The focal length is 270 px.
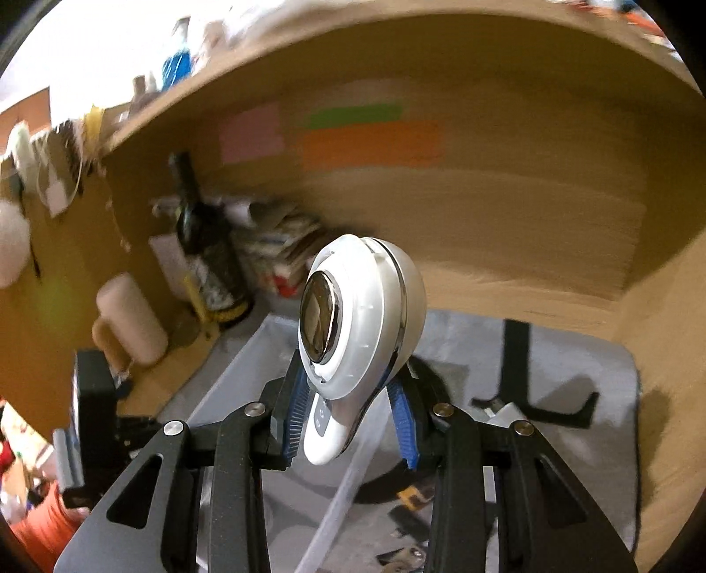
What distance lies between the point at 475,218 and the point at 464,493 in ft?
1.18

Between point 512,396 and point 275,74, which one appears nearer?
point 275,74

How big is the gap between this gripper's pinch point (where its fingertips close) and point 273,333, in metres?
0.20

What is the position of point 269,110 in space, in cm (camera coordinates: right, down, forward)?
(-12.0, -28.5, 34.7)

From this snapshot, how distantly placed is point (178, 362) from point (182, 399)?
9.6 centimetres

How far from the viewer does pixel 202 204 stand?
0.30 metres

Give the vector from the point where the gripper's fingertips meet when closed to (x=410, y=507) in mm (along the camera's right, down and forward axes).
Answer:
(55, 152, 50)

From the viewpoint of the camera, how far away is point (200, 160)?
0.45m

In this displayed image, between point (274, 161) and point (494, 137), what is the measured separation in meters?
0.34

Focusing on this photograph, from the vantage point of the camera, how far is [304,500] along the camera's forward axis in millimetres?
197

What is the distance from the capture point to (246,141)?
39.6 centimetres

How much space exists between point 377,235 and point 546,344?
29.7cm

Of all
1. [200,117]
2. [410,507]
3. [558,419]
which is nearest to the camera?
[410,507]

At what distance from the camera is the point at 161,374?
14.11 inches

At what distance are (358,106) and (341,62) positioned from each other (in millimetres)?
114

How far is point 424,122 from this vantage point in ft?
0.94

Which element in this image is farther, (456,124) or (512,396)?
(456,124)

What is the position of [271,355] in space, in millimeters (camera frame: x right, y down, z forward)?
(-88, 75, 310)

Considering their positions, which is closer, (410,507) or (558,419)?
(410,507)

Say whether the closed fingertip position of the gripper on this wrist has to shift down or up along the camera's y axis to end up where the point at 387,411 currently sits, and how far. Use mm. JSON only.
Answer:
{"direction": "down", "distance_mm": 89}

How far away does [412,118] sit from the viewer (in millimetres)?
288

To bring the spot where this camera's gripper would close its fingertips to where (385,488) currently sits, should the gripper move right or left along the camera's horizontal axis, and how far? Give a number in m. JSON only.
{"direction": "right", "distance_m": 0.035}

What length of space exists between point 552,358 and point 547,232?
0.558 ft

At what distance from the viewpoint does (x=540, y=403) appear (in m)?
0.23

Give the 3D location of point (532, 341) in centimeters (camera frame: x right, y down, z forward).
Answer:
(24.4, 6.4, 29.1)

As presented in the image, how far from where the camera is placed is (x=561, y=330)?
0.922 feet

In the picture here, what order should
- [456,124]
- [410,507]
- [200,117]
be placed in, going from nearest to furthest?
[410,507] < [456,124] < [200,117]
